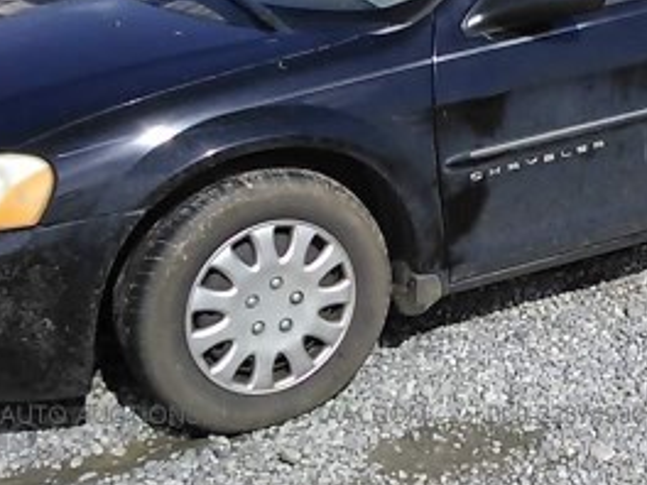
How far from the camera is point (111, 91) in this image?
3.42 metres

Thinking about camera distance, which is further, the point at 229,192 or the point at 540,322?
the point at 540,322

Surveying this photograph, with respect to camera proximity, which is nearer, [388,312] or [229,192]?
[229,192]

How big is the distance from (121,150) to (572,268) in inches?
71.5

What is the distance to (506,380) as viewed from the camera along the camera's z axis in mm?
3795

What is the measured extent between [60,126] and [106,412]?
874mm

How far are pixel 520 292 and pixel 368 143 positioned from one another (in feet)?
3.48

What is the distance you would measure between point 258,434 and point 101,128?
3.07ft

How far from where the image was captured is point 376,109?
3490 millimetres

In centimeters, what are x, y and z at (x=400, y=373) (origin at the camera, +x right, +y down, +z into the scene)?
(23, 39, 388)

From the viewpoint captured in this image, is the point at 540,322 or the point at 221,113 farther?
the point at 540,322

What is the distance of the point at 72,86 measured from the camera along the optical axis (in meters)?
3.47

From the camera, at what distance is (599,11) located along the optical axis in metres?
3.72

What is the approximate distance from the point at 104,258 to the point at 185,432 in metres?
0.59

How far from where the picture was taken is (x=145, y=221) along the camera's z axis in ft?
11.2

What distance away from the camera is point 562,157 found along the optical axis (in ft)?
12.2

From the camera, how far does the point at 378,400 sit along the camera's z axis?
12.3ft

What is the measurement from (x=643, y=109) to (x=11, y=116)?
5.87 ft

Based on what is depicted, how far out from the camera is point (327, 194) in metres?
3.49

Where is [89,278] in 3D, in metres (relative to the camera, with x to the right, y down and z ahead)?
(-0.58, 0.08, 3.35)

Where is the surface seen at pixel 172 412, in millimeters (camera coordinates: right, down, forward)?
(-393, 447, 3557)
